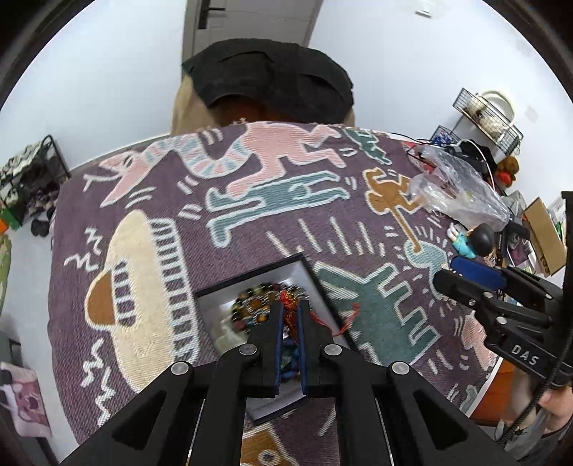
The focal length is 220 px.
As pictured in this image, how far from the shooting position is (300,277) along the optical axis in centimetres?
21.2

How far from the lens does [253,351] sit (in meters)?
0.079

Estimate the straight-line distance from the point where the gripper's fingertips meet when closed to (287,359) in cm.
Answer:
7.0

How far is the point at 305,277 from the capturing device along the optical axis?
206mm

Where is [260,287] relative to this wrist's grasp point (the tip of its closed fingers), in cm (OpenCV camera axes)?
(-2.7, 0.3, 8.3)

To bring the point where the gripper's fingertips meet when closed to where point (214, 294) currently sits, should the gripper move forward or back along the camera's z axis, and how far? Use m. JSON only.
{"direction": "forward", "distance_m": 0.047}

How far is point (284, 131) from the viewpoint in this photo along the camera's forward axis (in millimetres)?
367

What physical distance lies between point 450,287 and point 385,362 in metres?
0.138

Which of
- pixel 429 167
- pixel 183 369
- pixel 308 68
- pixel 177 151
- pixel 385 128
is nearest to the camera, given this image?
pixel 183 369

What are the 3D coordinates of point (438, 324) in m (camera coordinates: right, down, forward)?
(0.218, 0.109, 0.253)

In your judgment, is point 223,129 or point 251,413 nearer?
point 251,413

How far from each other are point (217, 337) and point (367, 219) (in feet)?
0.895

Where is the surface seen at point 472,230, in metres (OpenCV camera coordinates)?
(0.349, -0.036, 0.309)

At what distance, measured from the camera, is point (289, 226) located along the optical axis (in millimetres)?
286

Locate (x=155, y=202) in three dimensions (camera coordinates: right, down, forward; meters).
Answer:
(-0.184, -0.064, 0.260)

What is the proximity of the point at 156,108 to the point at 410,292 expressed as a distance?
1.705 m

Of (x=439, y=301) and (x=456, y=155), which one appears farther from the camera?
(x=456, y=155)

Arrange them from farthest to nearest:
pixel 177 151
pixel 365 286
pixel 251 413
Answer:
pixel 177 151, pixel 365 286, pixel 251 413

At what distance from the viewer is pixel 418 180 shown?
0.381 metres

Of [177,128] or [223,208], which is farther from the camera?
[177,128]

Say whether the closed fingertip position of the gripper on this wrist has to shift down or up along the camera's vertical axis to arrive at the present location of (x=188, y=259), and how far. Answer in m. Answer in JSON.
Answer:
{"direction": "up", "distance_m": 0.023}

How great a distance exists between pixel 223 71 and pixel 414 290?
0.585 m

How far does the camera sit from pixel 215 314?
17.1 centimetres

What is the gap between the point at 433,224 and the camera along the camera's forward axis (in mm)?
369

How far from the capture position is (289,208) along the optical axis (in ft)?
0.986

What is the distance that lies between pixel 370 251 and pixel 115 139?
1.762m

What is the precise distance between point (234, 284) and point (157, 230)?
0.461ft
